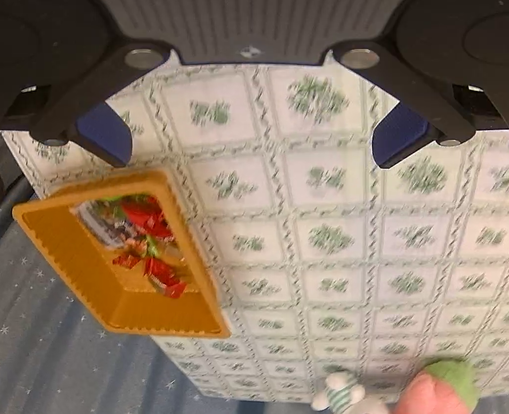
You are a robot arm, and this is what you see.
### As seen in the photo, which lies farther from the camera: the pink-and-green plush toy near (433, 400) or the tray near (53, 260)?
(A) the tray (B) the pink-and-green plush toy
(B)

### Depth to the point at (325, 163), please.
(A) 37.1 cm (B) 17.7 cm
(A)

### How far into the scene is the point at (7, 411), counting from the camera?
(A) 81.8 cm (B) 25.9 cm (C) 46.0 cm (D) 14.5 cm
(A)

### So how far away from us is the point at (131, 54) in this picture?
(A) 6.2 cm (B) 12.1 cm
(A)

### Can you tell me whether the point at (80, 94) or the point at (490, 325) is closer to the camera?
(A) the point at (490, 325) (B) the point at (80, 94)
(B)

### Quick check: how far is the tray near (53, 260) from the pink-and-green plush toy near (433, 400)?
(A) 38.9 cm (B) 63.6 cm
(B)

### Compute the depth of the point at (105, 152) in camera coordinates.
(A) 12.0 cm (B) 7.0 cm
(A)

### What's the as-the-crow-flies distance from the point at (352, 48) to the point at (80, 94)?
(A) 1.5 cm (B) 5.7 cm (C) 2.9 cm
(B)

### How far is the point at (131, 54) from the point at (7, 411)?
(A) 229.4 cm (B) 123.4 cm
(B)

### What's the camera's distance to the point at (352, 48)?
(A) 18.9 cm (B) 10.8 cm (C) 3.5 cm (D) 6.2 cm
(D)

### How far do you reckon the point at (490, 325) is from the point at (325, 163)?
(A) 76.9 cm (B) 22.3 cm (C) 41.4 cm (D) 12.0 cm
(C)

